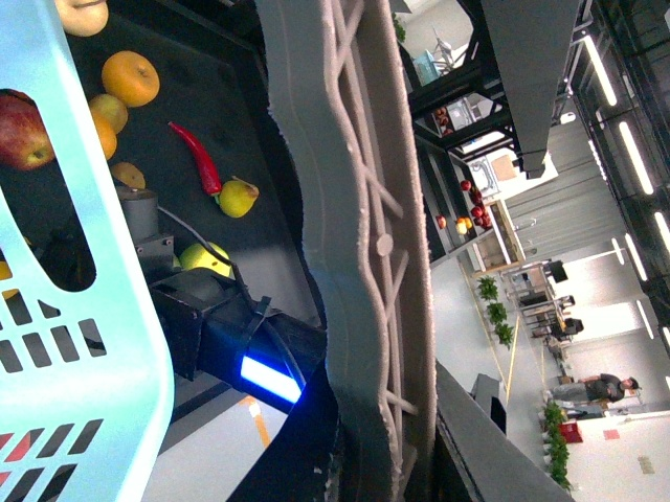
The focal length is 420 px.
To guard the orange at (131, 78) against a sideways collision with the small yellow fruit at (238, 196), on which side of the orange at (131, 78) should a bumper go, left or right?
right
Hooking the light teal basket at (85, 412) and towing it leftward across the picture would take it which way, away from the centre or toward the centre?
away from the centre
